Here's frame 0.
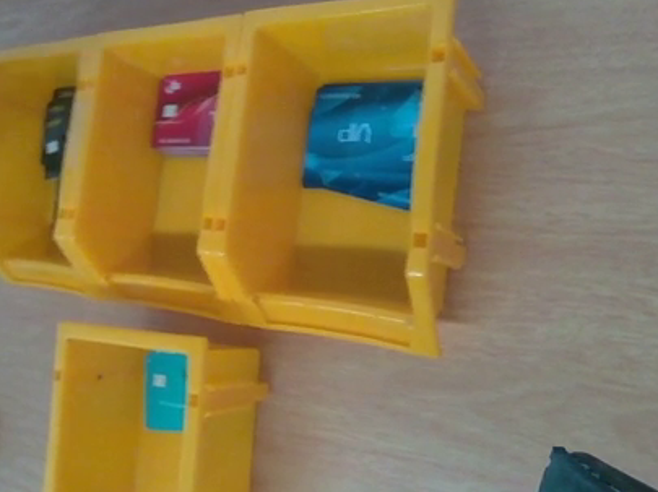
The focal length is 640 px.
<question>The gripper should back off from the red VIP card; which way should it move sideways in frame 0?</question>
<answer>right</answer>
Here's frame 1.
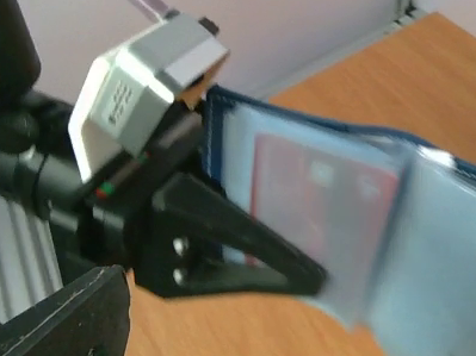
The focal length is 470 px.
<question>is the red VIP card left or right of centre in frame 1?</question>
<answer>right</answer>
